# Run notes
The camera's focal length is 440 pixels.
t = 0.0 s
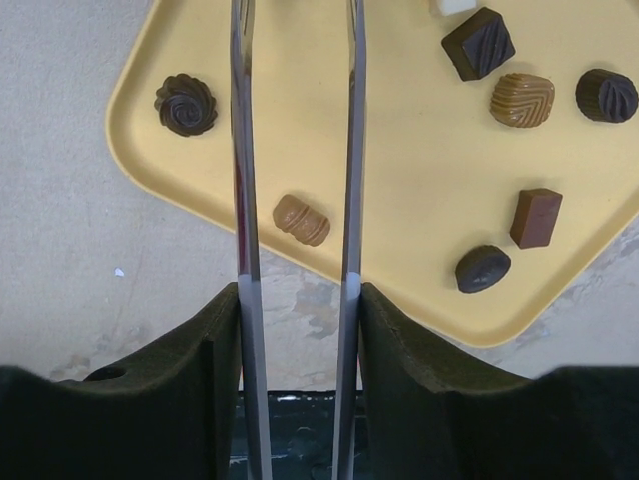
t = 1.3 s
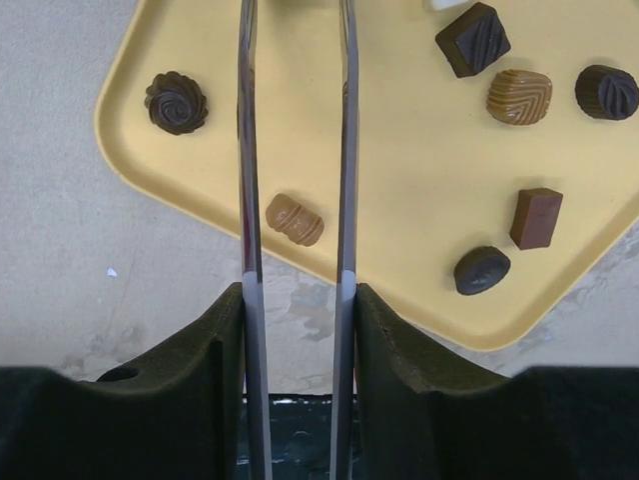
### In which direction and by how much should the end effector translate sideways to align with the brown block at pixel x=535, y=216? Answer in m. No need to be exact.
right: 0.14m

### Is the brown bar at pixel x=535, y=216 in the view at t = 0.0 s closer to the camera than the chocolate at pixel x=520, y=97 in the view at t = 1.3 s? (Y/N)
N

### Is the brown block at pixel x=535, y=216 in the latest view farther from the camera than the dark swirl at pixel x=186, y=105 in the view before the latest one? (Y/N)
Y

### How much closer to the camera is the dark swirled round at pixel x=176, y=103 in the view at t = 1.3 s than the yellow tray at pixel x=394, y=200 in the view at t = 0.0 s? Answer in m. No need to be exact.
0.06m

